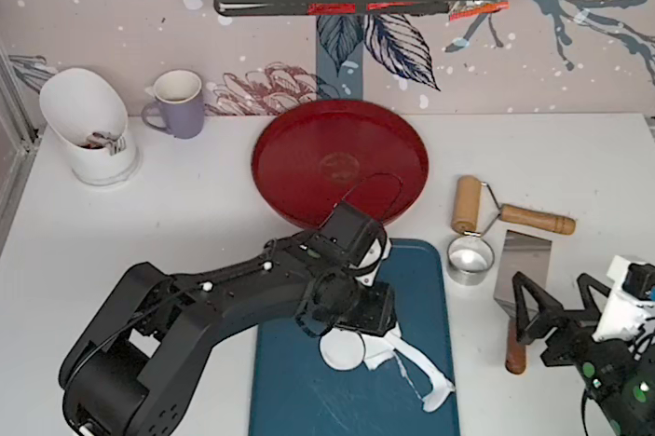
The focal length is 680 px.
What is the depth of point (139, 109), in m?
1.15
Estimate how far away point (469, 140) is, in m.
1.21
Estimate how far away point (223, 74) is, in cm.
121.0
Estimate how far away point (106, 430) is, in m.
0.53
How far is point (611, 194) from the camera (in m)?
1.14
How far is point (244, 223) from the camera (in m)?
1.13
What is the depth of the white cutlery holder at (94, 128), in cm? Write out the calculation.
Edge pixels: (65, 69), (123, 186)
Physical span ≈ 21.0 cm
Span in the image = √((123 − 65)² + (186 − 69)²) = 131 px
Distance = focal length × physical span / span in the image = 680 × 21.0 / 131 = 109.0 cm
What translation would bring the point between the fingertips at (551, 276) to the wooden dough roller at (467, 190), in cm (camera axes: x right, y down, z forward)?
-2.7, -9.7, 31.9
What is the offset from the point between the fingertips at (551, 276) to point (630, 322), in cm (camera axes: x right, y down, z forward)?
4.3, 3.3, -10.6
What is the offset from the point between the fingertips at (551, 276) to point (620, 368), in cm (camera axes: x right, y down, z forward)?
3.0, 7.8, -11.2
